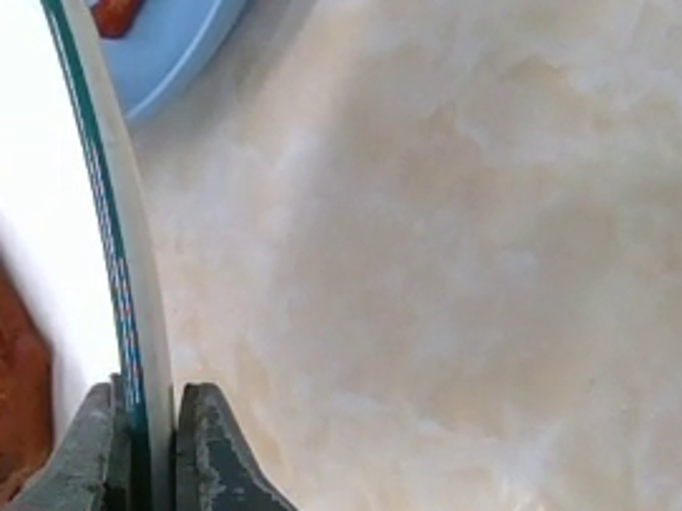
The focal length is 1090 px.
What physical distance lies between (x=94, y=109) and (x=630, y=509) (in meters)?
0.218

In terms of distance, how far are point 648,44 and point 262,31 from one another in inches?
6.10

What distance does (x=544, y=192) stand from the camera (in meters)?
0.321

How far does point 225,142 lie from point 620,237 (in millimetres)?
169

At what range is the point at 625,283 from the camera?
302 millimetres

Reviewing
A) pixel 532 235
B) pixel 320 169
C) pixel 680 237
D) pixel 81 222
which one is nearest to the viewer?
pixel 81 222

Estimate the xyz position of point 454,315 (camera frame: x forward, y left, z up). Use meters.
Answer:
(0.338, -0.033, -0.018)

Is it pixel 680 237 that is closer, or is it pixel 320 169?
pixel 680 237

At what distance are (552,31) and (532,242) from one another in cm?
6.1

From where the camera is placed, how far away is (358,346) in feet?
1.186

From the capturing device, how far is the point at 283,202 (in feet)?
1.288

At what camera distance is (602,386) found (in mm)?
303

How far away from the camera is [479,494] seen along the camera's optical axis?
12.80 inches

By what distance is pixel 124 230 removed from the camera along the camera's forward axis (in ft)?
0.386

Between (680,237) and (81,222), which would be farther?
(680,237)

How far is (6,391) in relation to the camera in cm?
17.8

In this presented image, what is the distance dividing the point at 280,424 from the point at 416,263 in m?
0.080

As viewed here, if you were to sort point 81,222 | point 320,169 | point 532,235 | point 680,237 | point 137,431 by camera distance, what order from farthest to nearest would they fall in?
point 320,169, point 532,235, point 680,237, point 81,222, point 137,431

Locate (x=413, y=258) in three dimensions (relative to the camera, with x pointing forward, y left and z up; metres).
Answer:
(0.350, -0.022, -0.001)

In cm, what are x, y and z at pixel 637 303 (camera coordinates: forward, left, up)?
(29.9, -7.7, -1.3)

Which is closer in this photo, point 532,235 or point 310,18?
point 532,235

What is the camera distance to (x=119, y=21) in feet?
1.473

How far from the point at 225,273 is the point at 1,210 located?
0.728ft
